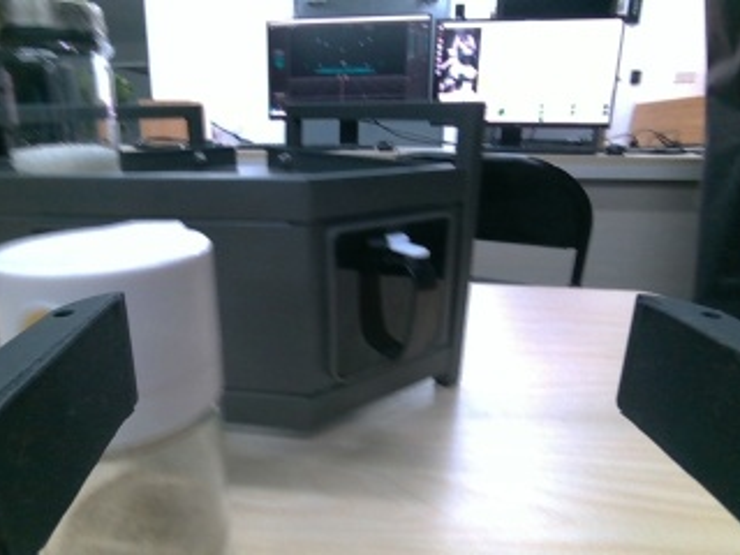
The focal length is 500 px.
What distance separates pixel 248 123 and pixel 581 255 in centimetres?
332.9

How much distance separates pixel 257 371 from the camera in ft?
0.742

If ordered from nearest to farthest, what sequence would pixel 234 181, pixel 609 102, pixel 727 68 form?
pixel 234 181, pixel 727 68, pixel 609 102

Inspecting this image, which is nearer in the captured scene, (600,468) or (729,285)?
(600,468)

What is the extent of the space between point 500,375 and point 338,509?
0.177m

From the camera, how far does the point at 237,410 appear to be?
0.235m

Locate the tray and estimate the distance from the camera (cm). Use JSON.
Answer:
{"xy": [280, 278], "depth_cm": 21.1}

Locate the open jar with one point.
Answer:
[54, 89]

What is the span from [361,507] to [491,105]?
1813 mm

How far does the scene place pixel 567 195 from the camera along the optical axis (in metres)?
0.961

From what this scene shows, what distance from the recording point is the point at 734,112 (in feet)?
4.149

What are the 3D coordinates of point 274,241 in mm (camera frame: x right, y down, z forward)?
(-40, -15, 207)

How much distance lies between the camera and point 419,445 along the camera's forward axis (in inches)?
10.65

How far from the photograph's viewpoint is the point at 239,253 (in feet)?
0.694

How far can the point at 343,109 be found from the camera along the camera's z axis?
1.048 ft

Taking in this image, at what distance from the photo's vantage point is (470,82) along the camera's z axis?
182.2 cm

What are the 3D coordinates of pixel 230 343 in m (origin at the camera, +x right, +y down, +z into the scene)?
(-0.064, 0.030, 0.226)

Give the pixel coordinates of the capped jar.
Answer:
(165, 338)

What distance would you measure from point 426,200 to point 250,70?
389.2 cm

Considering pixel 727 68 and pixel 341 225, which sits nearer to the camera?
pixel 341 225
